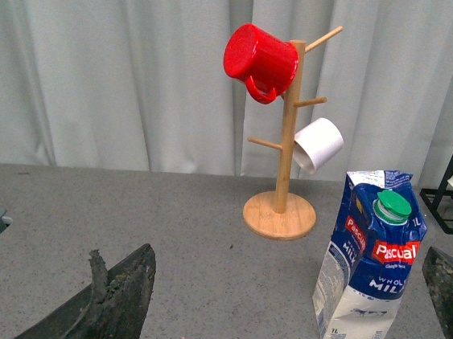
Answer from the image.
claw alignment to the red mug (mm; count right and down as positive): [-3, -19]
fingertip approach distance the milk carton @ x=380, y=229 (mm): 145
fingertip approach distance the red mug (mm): 328
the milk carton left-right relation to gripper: right
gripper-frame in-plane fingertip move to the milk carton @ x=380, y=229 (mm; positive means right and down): [95, 93]
